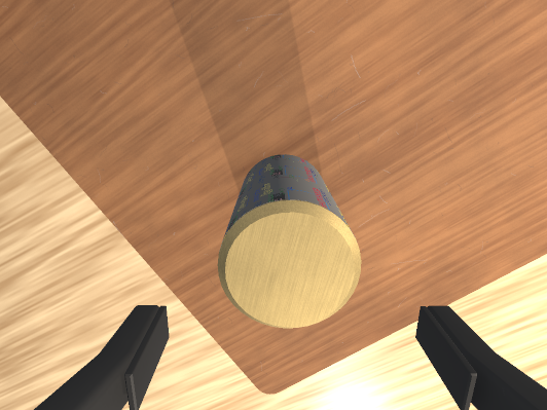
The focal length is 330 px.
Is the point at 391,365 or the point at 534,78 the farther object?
the point at 391,365

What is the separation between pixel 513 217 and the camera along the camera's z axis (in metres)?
0.270

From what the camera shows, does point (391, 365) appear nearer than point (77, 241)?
No

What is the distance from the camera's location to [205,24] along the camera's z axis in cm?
22.6

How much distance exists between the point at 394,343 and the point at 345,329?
4.9cm

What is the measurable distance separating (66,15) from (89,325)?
0.836ft

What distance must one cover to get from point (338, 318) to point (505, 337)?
157 millimetres

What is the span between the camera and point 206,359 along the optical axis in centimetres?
31.8

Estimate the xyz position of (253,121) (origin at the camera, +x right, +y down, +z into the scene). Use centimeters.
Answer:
(-1.5, -6.2, 24.7)

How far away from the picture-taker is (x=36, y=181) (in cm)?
26.3

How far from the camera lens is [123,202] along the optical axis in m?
0.268

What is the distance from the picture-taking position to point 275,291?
15.2 cm

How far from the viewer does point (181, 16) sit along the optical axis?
0.737ft

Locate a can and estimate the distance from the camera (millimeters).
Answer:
[288,247], 145 millimeters

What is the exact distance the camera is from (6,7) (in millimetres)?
223

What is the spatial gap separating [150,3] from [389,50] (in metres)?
0.167

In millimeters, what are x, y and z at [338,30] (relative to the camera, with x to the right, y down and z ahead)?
(45, -121, 227)

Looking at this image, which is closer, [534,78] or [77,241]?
[534,78]
